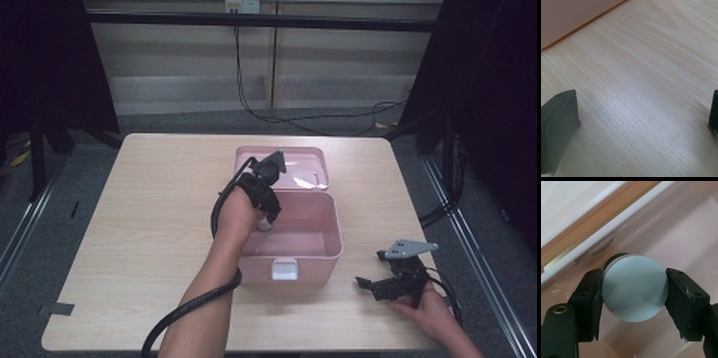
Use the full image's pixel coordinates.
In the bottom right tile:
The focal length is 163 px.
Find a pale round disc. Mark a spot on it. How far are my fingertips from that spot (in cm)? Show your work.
Where the fingertips would meet: at (633, 280), depth ~ 11.2 cm
Pale round disc: at (635, 288), depth ~ 9.3 cm
Ahead = object depth - fingertip depth = 9.3 - 11.2 = -1.9 cm
Right of the fingertips ~ 0.0 cm
Down from the fingertips ~ 0.4 cm
Straight-line distance = sqrt(ahead**2 + right**2 + down**2) = sqrt((-1.9)**2 + 0.0**2 + 0.4**2) = 1.9 cm
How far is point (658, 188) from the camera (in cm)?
6.1
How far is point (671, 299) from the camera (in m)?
0.093
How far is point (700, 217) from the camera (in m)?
0.189
